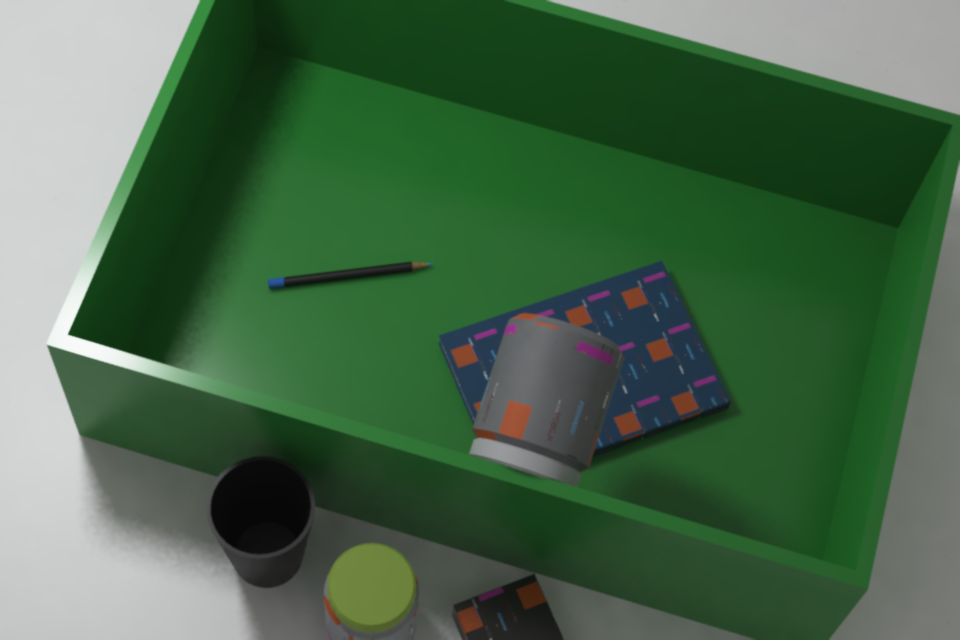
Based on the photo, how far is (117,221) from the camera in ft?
4.55

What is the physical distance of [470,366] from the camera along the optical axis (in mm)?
1517

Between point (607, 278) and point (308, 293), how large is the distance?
0.25 metres

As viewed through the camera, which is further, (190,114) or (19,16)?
(19,16)

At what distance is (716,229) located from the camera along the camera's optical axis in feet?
5.25

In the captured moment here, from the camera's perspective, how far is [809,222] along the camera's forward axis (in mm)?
1609

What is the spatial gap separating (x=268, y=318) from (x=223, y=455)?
0.15m

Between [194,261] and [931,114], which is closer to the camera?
[931,114]

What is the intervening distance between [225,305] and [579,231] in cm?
30.3

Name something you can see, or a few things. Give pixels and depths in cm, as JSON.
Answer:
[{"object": "cup", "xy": [262, 518], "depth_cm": 145.8}, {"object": "jar", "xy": [546, 398], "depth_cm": 131.5}]

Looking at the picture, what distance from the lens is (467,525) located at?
141.3cm

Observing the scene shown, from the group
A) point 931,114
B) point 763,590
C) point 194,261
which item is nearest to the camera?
point 763,590

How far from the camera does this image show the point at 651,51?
58.74 inches

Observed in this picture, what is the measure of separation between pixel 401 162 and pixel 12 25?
0.37 metres

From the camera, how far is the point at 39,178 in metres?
1.59

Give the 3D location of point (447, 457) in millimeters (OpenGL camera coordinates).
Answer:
(-23, -96, -1318)

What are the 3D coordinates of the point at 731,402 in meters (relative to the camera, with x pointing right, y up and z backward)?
(0.204, -0.067, -1.532)

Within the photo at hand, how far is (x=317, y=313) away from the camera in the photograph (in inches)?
60.88
